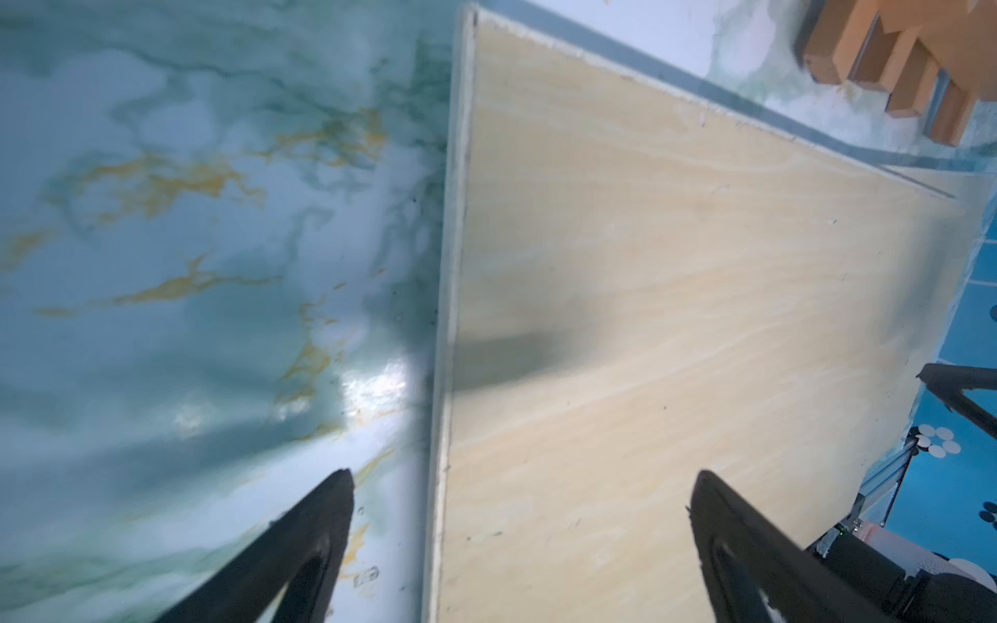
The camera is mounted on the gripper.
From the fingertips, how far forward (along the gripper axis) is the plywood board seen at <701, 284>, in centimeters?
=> Roughly 7.0 centimeters.
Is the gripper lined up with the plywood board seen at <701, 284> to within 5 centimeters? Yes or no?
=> No.
